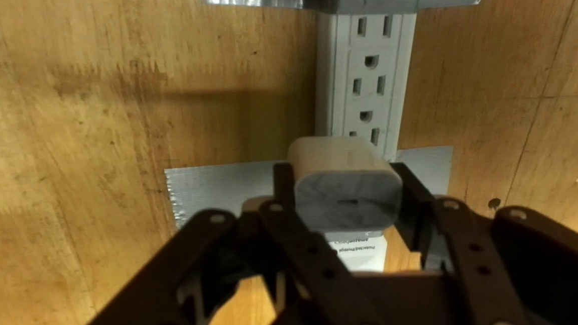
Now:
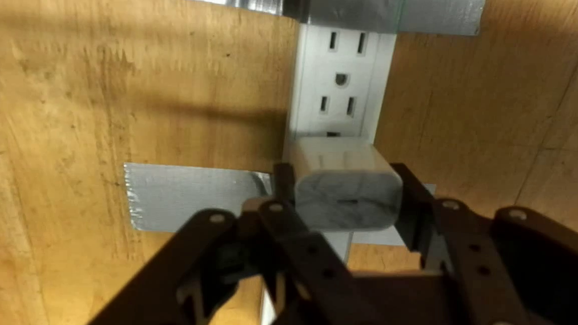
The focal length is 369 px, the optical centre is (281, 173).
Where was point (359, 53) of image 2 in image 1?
[385, 35]
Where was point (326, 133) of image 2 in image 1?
[359, 114]
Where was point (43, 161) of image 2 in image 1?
[86, 181]
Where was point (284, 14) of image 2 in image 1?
[305, 7]
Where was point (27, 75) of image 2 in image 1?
[63, 99]
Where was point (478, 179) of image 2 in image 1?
[490, 135]
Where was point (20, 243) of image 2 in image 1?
[69, 263]
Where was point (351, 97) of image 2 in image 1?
[380, 76]
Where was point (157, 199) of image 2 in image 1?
[200, 199]
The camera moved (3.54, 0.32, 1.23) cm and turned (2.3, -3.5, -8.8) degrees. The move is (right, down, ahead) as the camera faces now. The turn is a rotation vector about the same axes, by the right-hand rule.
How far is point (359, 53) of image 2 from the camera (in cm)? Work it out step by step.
In image 1: (385, 35)
Lens distortion: small
Corrected for the turn = (385, 35) rotated by (-2.3, 3.5, 8.8) degrees = (427, 68)
Disparity in x = 427 - 359 = 68 px
Pixels from centre = 427 - 281 = 146 px
Depth = (focal length * move right - pixels from centre * move ahead) / disparity = (369 * 3.54 - 146 * 1.23) / 68 = (1306.26 - 179.58) / 68 = 1126.68 / 68 = 16.6 cm
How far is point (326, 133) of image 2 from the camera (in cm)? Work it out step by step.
In image 1: (359, 114)
Lens distortion: small
Corrected for the turn = (359, 114) rotated by (-2.3, 3.5, 8.8) degrees = (389, 143)
Disparity in x = 389 - 326 = 63 px
Pixels from centre = 389 - 281 = 108 px
Depth = (focal length * move right - pixels from centre * move ahead) / disparity = (369 * 3.54 - 108 * 1.23) / 63 = (1306.26 - 132.84) / 63 = 1173.42 / 63 = 18.6 cm
